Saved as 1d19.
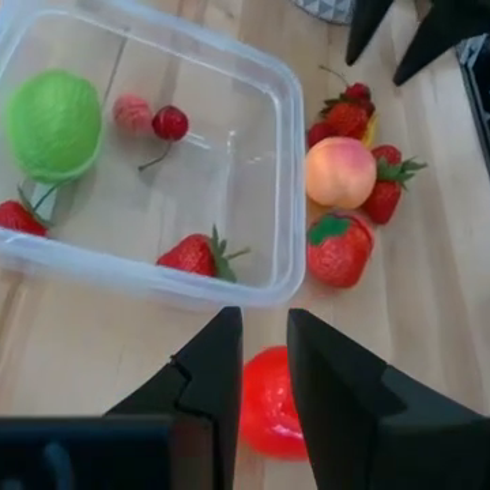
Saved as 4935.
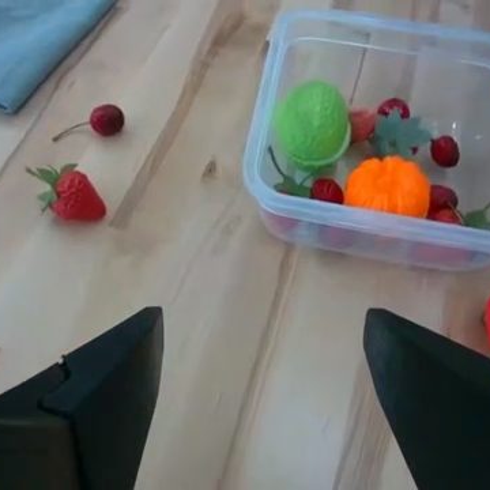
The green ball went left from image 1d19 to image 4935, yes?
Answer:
no
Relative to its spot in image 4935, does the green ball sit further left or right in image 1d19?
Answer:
left
